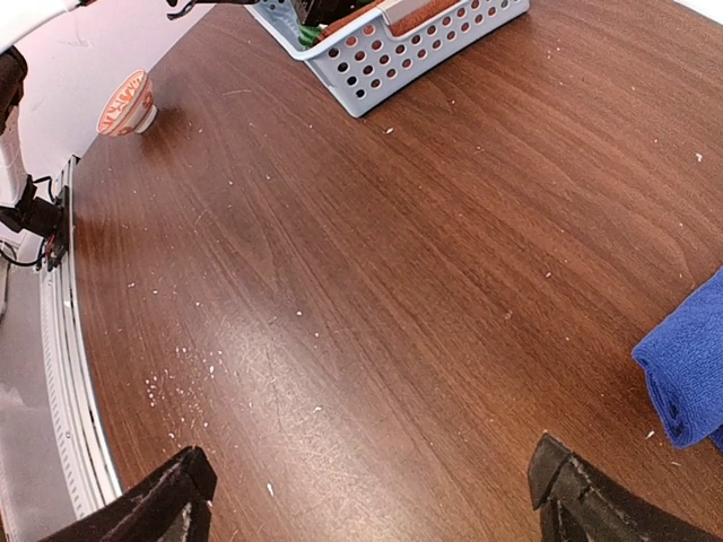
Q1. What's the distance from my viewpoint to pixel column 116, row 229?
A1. ~42.2 centimeters.

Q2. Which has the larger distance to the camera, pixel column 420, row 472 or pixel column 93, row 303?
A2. Pixel column 93, row 303.

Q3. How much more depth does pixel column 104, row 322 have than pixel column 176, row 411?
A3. ~9.0 centimeters.

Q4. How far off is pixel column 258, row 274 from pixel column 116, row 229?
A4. ~28.1 centimeters.

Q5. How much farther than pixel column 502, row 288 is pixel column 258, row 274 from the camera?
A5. ~7.8 centimeters.

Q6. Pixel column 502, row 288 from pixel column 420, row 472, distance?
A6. ~11.4 centimeters.

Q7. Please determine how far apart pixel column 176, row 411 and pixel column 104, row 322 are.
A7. ~18.0 centimeters.

